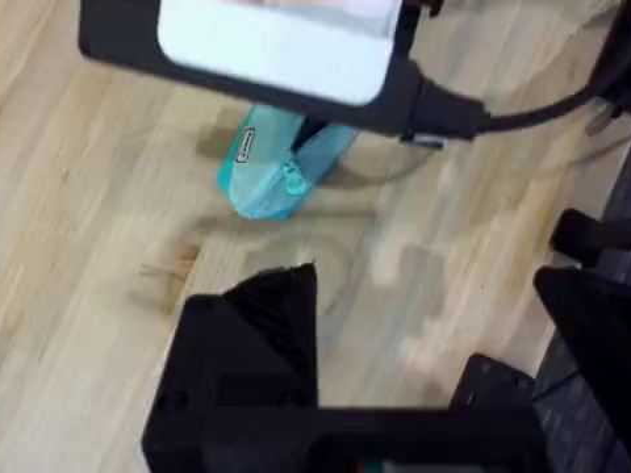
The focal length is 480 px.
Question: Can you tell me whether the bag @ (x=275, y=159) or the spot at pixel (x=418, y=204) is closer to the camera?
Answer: Closer: the bag @ (x=275, y=159)

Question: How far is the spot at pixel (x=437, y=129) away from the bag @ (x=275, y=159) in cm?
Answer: approx 21.9 centimetres

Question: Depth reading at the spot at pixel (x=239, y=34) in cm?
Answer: The spot at pixel (x=239, y=34) sits about 17.6 centimetres away.

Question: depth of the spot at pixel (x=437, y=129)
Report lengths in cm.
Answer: Roughly 19.1 centimetres.

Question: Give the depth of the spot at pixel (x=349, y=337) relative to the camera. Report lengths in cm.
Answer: It's about 47.3 centimetres away.

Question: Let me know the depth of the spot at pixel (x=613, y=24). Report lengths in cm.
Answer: Looks like 50.7 centimetres.

